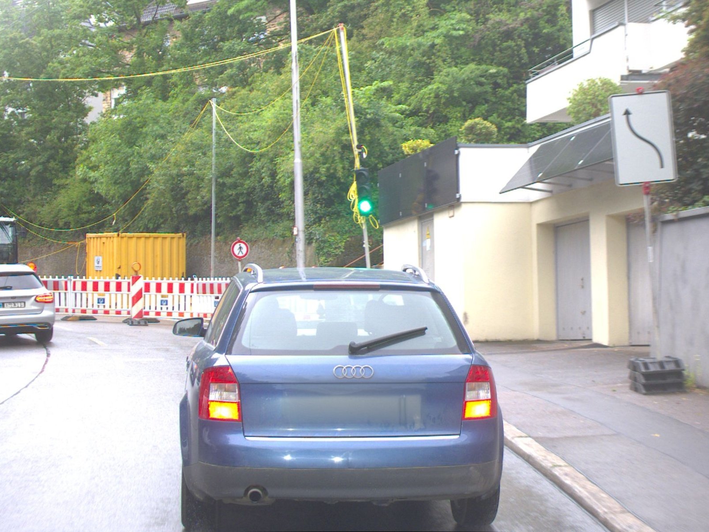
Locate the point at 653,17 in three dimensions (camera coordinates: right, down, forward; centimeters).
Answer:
(609, -503, 3084)

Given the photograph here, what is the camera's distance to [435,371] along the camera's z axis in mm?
7204

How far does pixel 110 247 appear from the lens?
45192mm

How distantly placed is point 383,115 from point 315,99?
16.5ft

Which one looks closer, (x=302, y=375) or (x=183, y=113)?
(x=302, y=375)

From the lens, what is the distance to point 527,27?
38471mm

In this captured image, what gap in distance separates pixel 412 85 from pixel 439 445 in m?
32.7

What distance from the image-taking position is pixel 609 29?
3317cm

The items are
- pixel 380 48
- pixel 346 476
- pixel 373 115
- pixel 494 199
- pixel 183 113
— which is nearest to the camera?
pixel 346 476

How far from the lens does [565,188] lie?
25.4m

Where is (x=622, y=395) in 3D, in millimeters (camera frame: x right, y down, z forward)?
(2694, 1291, 15232)

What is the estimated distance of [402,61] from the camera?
1587 inches

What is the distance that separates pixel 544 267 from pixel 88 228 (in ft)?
105

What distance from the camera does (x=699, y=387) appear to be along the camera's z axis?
49.4 feet

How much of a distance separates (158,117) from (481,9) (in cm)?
1306

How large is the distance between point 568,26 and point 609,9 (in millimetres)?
6260

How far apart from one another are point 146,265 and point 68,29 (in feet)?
81.6

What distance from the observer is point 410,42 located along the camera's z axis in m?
39.3

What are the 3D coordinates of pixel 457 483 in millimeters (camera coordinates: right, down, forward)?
(489, 1023, 7194)

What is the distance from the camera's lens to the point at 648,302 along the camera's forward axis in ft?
75.8

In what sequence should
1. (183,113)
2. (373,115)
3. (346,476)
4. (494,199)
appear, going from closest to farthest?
1. (346,476)
2. (494,199)
3. (373,115)
4. (183,113)

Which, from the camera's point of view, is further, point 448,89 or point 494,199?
point 448,89

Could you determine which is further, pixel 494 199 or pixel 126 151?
pixel 126 151
